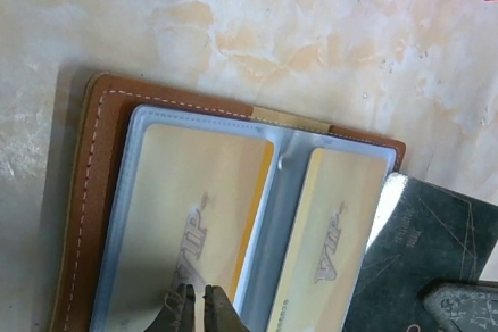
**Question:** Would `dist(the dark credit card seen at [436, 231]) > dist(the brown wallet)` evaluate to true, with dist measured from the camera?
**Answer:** Yes.

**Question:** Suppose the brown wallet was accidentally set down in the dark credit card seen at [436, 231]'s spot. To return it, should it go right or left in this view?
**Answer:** Left.

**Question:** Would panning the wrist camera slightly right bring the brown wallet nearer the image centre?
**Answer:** No.

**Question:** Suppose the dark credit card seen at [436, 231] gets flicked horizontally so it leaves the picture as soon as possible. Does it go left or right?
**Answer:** Right.

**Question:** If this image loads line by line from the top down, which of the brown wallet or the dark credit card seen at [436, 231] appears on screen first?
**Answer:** The brown wallet.

